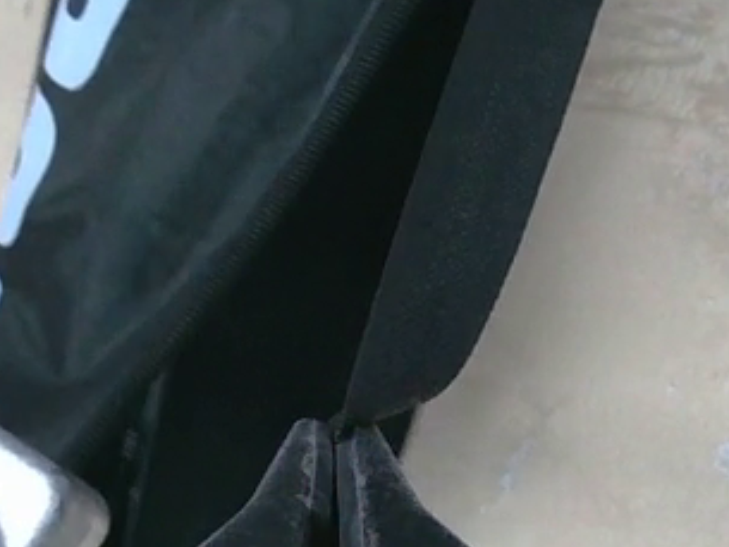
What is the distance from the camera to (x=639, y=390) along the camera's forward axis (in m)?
0.346

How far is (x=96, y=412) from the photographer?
214mm

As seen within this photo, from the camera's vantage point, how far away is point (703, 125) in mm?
348

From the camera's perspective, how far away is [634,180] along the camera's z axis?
0.349 meters

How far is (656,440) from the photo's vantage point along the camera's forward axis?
0.345 meters

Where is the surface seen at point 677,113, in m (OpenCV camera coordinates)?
(0.103, -0.053, 0.349)

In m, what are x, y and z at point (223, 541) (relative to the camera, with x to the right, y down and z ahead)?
(-0.013, 0.025, 0.097)

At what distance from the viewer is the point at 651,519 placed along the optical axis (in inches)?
13.53

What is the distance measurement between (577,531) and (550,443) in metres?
0.031

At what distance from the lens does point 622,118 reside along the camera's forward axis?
1.151 ft

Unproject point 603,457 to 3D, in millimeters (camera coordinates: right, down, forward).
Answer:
(80, 62, 346)

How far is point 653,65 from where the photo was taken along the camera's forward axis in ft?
1.150

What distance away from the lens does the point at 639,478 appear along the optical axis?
345 millimetres
